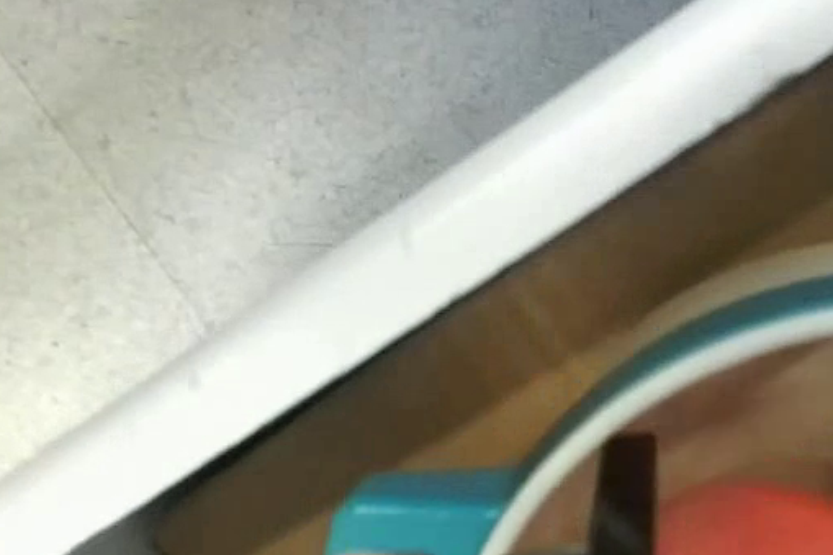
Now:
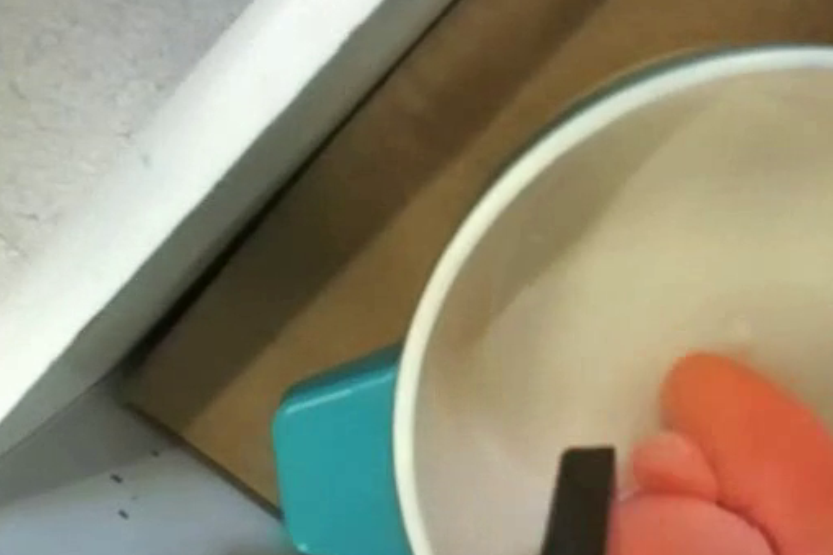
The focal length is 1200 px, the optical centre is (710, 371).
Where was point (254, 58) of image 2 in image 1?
[346, 300]
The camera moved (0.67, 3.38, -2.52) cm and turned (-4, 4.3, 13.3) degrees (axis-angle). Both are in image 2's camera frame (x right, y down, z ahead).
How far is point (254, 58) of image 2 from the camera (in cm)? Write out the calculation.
Same point in image 1: (346, 300)
Lens distortion: small
With the camera's turn undone = (346, 300) rotated by (4, -4.3, -13.3) degrees = (227, 312)
Shift in y = 312 - 58 = 254 px
Pixels from centre = 312 - 371 = -59 px
Depth = (focal length * move down - pixels from centre * move ahead) / shift = (1200 * 3.38 - (-59) * (-2.52)) / 254 = (4056 - 148.68) / 254 = 3907.32 / 254 = 15.4 cm
